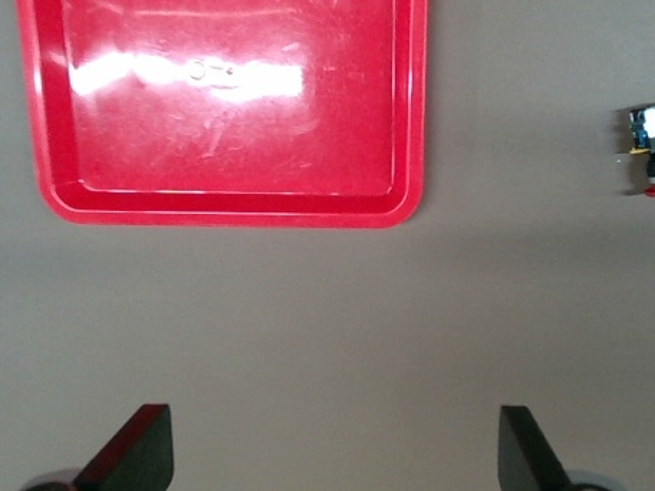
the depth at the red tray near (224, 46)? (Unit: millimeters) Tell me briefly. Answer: 478 millimeters from the camera.
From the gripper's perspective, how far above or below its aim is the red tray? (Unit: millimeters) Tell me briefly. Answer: Estimate: 191 millimeters up.
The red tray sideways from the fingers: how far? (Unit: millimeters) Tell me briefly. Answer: About 116 millimeters left, I think.
